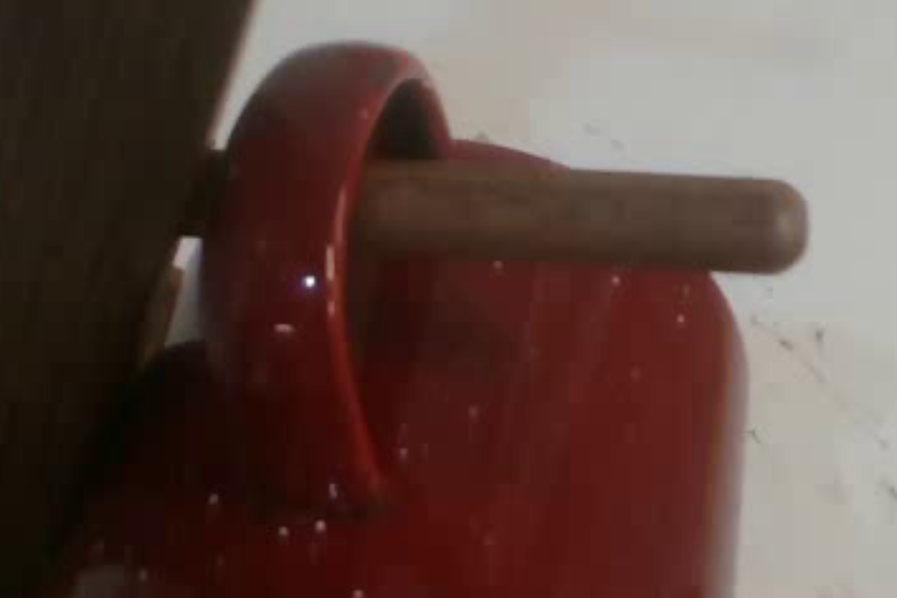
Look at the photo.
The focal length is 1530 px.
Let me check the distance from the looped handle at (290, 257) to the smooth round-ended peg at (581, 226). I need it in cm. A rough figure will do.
Approximately 3 centimeters.

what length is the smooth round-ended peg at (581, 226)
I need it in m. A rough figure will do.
Approximately 0.04 meters.

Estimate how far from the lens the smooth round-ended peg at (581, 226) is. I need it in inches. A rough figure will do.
Approximately 6 inches.

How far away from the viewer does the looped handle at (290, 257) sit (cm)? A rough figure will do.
Approximately 15 centimeters.

